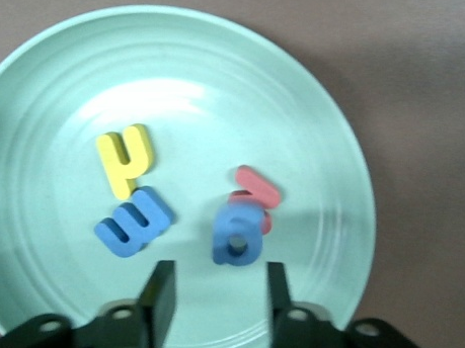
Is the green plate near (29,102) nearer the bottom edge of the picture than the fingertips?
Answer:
No.
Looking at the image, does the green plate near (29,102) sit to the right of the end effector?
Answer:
No.
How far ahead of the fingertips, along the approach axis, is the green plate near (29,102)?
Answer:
3.0 cm.
